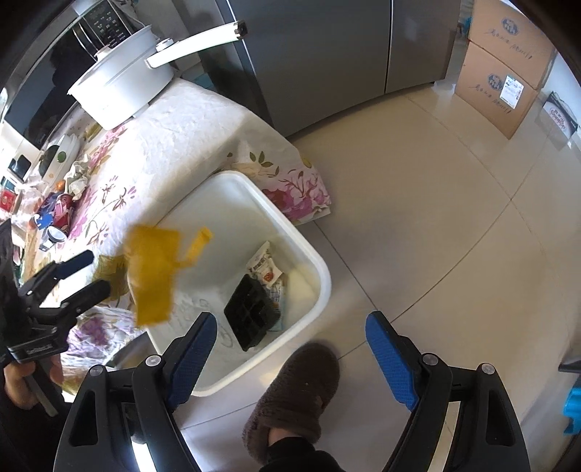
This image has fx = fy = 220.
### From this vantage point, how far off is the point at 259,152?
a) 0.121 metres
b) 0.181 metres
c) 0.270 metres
c) 0.270 metres

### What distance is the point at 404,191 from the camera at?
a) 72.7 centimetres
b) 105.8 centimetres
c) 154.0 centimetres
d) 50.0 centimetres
d) 50.0 centimetres

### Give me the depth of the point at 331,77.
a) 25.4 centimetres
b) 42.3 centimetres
b) 42.3 centimetres

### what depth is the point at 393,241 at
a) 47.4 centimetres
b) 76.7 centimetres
a) 47.4 centimetres

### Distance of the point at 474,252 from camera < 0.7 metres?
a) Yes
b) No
a) Yes

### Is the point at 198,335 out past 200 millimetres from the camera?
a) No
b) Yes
a) No

